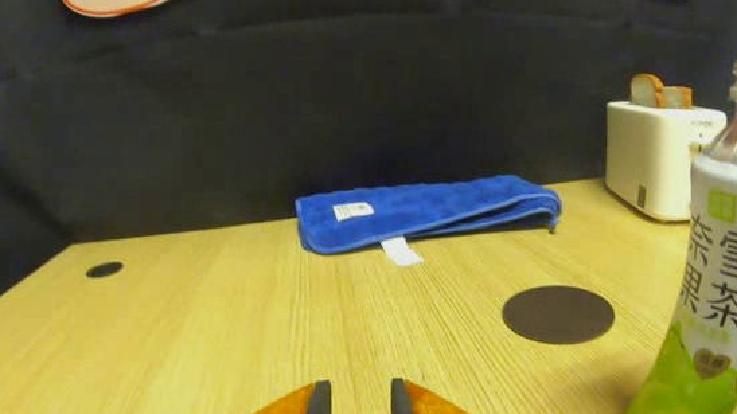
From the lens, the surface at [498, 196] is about 0.56 metres away.
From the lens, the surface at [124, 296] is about 0.44 metres away.
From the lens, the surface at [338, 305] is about 0.41 metres away.
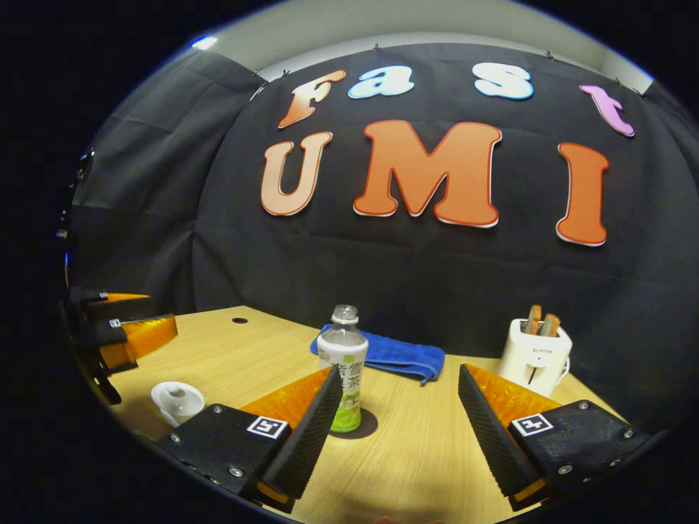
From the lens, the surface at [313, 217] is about 0.57 metres away.
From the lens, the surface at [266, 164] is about 0.68 metres away.
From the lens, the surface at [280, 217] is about 0.64 metres away.
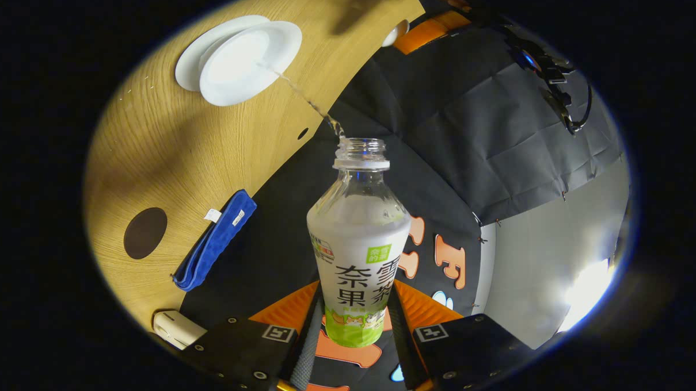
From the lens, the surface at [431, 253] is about 0.62 metres away.
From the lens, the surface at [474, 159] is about 0.80 metres away.
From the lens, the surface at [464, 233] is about 0.80 metres away.
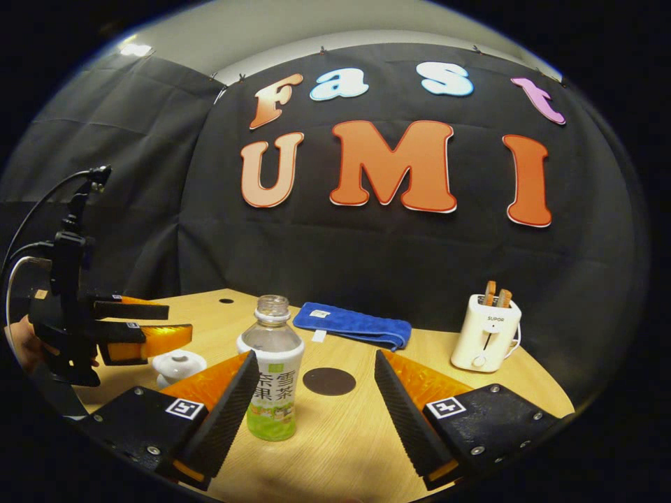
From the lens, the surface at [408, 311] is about 0.49 metres away.
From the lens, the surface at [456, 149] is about 0.41 metres away.
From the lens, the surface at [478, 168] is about 0.39 metres away.
